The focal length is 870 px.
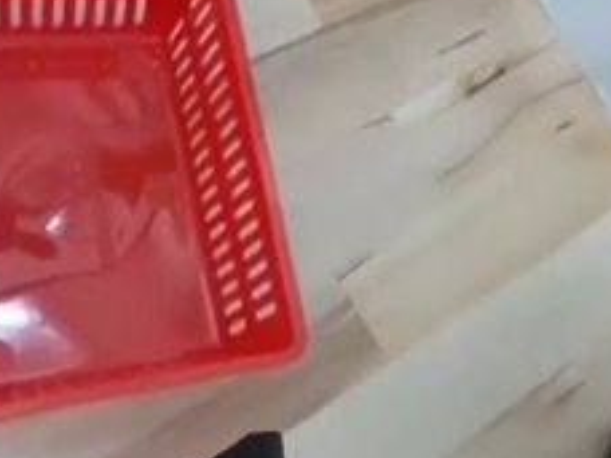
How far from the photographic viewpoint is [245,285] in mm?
298

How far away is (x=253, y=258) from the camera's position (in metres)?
0.292

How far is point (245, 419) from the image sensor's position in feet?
1.034

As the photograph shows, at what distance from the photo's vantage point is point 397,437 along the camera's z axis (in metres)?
0.331

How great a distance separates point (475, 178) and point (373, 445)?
125mm

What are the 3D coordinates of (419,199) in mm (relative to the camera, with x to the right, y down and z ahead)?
(48, -12, 364)

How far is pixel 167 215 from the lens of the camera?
327 mm

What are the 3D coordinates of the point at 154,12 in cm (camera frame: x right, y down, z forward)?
(-5.4, -7.8, 33.2)

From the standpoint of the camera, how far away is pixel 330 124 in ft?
1.180

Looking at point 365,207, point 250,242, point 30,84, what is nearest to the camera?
point 250,242

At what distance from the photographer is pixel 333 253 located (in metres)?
0.344

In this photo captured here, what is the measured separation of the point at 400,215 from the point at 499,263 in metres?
0.049

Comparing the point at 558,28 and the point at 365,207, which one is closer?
the point at 365,207

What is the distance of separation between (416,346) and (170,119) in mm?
129

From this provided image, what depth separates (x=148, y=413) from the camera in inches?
12.02

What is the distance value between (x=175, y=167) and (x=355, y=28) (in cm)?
10.3

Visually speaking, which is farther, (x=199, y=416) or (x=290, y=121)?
(x=290, y=121)

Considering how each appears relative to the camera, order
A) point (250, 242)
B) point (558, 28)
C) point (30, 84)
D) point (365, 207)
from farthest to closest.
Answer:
point (558, 28)
point (365, 207)
point (30, 84)
point (250, 242)

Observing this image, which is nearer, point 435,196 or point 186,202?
point 186,202

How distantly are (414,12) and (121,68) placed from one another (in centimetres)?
13.1

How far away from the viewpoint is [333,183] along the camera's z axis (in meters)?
0.353

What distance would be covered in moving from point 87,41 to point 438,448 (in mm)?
203

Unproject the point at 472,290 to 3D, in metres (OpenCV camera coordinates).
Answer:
(0.071, 0.026, 0.360)
